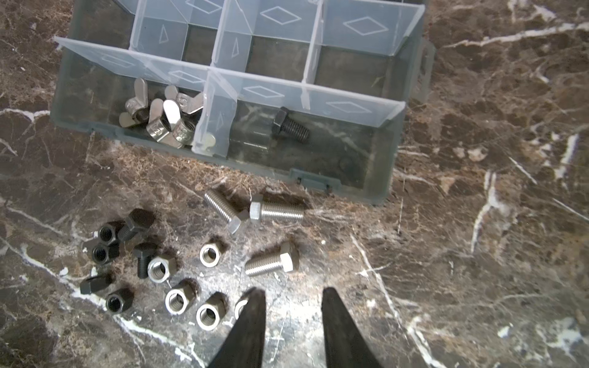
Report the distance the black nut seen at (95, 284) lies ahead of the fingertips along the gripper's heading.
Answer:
about 82 mm
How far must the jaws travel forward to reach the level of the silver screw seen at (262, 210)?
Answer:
about 97 mm
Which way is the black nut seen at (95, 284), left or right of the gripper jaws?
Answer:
left
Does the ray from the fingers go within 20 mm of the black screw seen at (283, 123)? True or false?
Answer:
false
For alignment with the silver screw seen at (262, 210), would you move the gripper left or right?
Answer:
left
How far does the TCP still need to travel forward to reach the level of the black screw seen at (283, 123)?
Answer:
about 128 mm
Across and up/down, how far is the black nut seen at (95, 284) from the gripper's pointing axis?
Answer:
204 mm to the left and 94 mm down
